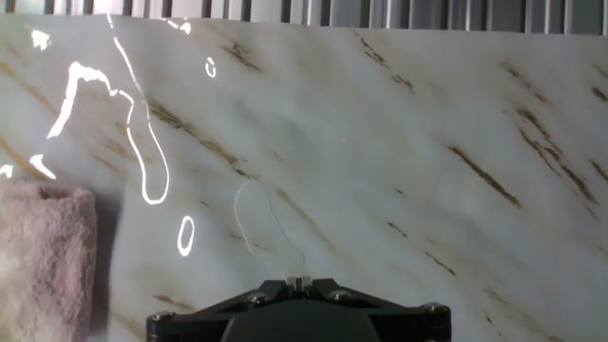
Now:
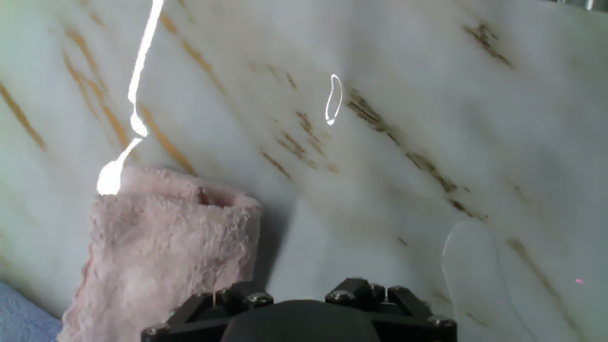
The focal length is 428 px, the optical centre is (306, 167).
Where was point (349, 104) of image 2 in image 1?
[151, 111]
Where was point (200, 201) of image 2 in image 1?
[42, 197]
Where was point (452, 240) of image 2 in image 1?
[238, 197]
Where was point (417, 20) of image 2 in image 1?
[192, 45]
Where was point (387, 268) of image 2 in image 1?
[196, 224]
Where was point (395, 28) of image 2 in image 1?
[178, 53]
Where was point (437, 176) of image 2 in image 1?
[223, 154]
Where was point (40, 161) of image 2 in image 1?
out of view
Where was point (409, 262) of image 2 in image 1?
[212, 217]
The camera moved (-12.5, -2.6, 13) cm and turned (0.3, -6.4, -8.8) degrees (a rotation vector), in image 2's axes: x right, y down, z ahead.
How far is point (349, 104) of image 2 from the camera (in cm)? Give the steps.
Match in image 1: (151, 111)
Lens distortion: small
Corrected for the turn = (151, 111) rotated by (-0.3, 6.4, 8.8) degrees = (213, 96)
Disparity in x = 213 − 349 = -136 px
Pixels from centre = 213 − 306 = -93 px
Depth = (focal length × move right − pixels from centre × move ahead) / disparity = (428 × (-12.5) − (-93) × 13) / (-136) = (-5350 − (-1209)) / (-136) = -4141 / (-136) = 30.4 cm
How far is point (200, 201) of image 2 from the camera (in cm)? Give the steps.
Match in image 1: (42, 197)
Lens distortion: small
Corrected for the turn = (42, 197) rotated by (-0.3, 6.4, 8.8) degrees = (102, 163)
Disparity in x = 102 − 200 = -98 px
Pixels from centre = 102 − 306 = -204 px
Depth = (focal length × move right − pixels from centre × move ahead) / disparity = (428 × (-12.5) − (-204) × 13) / (-98) = (-5350 − (-2652)) / (-98) = -2698 / (-98) = 27.5 cm
